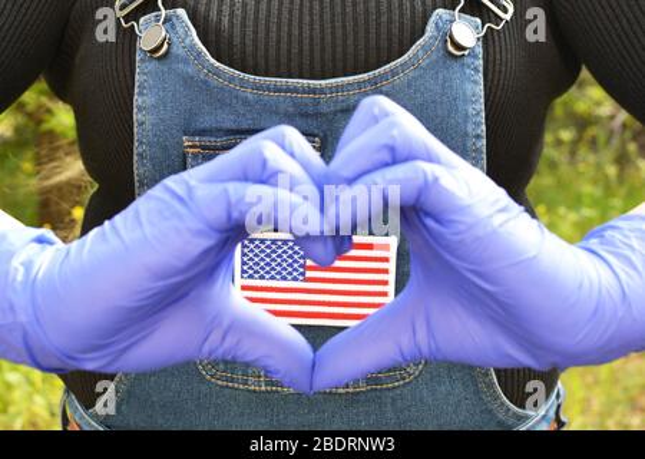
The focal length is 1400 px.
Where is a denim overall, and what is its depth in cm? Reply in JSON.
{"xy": [321, 109], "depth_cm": 77.2}
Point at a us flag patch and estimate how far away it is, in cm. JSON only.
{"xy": [314, 283], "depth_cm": 81.6}
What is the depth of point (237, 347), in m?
0.775
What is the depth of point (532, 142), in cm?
80.7
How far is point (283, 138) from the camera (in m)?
0.702
